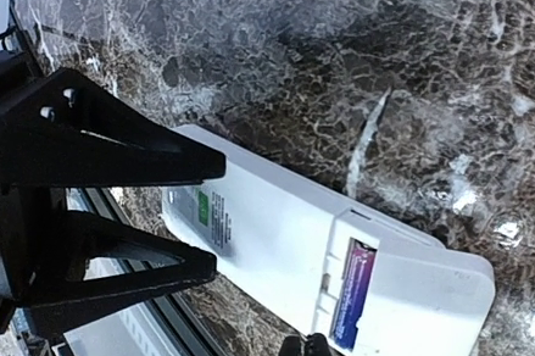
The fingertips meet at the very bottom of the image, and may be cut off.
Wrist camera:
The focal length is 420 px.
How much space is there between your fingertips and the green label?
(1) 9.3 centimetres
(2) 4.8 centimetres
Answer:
(1)
